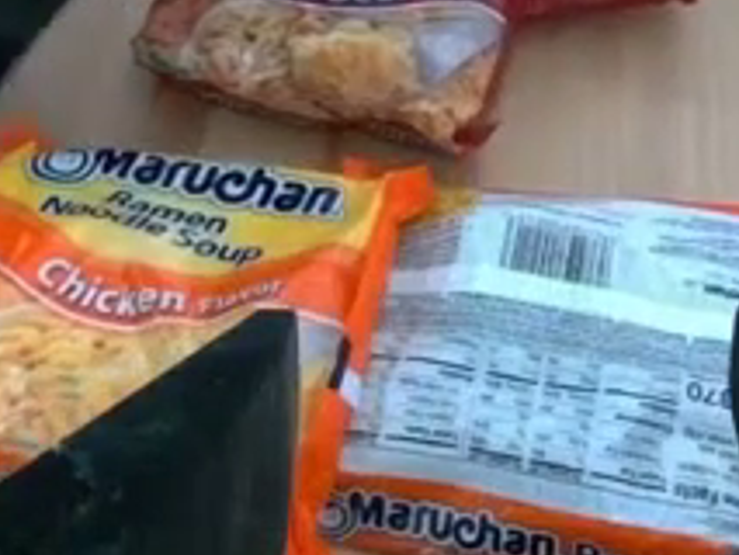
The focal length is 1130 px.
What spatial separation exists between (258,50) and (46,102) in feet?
0.28

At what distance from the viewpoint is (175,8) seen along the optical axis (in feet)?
1.25

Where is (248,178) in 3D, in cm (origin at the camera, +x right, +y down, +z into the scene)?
(-3.5, -2.9, 32.9)

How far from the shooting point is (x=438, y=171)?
0.37 m

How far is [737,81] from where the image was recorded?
39.1cm

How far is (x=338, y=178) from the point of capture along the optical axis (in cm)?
32.4

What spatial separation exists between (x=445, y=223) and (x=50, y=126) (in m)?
0.15

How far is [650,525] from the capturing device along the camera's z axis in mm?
272

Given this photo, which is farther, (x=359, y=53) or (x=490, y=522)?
(x=359, y=53)

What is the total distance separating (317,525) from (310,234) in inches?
3.00

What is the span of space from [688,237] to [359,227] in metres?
0.09

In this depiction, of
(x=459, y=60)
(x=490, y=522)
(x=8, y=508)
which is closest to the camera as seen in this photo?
(x=8, y=508)

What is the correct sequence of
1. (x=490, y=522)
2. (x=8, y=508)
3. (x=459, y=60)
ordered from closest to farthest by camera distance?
(x=8, y=508) → (x=490, y=522) → (x=459, y=60)

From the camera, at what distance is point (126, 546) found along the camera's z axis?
0.210ft

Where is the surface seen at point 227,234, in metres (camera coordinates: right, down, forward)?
(-0.039, -0.013, 0.313)

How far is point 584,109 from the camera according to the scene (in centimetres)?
38.5

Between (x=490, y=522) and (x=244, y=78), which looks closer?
(x=490, y=522)

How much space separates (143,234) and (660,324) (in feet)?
0.47

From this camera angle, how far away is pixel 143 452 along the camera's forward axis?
0.08 metres

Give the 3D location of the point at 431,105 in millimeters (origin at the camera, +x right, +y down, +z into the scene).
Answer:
(20, -54, 350)

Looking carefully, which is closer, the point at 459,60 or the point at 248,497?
the point at 248,497

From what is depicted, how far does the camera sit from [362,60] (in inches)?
13.95
